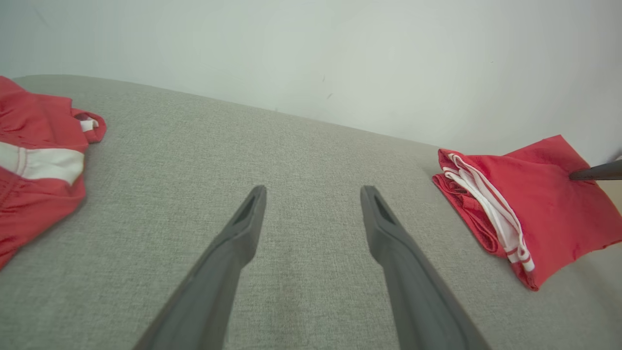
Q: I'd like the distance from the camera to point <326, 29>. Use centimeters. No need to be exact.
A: 48 cm from the camera.
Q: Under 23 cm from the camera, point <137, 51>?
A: No
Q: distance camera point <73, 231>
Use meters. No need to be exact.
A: Roughly 0.14 m.
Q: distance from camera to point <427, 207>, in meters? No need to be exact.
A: Depth: 0.27 m.
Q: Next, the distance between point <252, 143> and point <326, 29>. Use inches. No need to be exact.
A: The distance is about 13 in.
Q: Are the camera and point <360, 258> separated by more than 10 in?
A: No
